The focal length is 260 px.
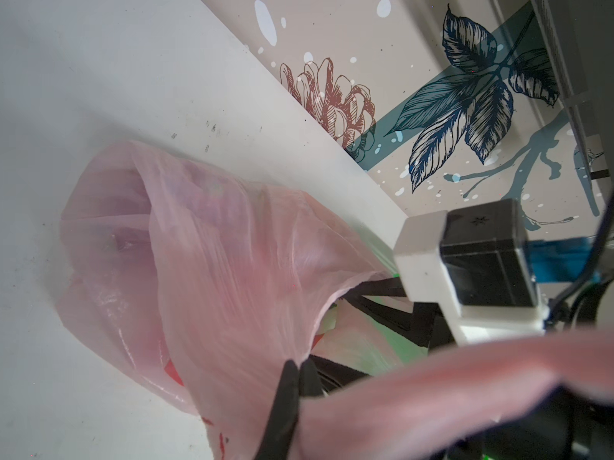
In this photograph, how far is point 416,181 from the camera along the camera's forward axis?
0.680 m

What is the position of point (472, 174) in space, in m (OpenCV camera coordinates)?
(0.404, -0.128, 0.648)

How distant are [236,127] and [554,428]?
402mm

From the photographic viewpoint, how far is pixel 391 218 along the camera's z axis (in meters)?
0.663

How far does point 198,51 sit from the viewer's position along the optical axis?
373 mm

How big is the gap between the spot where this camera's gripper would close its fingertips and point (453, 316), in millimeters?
94

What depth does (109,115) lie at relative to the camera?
250 mm

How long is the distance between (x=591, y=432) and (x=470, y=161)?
608mm

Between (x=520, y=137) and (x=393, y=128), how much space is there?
0.870 feet

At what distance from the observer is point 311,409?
0.071 meters

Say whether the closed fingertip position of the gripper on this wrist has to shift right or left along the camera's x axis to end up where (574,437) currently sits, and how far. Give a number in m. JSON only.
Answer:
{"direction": "right", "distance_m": 0.126}

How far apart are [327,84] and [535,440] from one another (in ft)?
1.767

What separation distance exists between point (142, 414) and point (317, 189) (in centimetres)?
37.3

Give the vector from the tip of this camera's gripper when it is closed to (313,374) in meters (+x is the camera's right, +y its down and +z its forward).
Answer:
(0.007, -0.005, -0.010)

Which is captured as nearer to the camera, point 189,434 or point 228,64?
point 189,434

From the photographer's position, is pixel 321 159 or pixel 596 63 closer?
pixel 596 63

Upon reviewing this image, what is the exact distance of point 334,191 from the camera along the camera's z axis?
20.03 inches

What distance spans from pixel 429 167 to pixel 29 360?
719mm

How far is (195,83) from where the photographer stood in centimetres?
34.6

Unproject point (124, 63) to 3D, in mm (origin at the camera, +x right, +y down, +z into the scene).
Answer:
(-207, -176, 281)

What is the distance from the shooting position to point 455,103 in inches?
20.73

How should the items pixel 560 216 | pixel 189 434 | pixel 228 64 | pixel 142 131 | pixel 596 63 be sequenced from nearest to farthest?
pixel 189 434, pixel 142 131, pixel 596 63, pixel 228 64, pixel 560 216

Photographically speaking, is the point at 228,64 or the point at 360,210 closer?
the point at 228,64

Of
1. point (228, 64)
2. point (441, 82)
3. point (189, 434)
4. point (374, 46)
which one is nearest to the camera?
point (189, 434)

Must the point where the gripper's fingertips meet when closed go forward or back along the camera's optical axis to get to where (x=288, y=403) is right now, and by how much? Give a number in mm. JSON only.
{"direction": "back", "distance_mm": 22}

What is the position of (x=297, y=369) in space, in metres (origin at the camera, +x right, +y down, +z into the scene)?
(-0.003, 0.043, 0.088)

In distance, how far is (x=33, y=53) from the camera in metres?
0.220
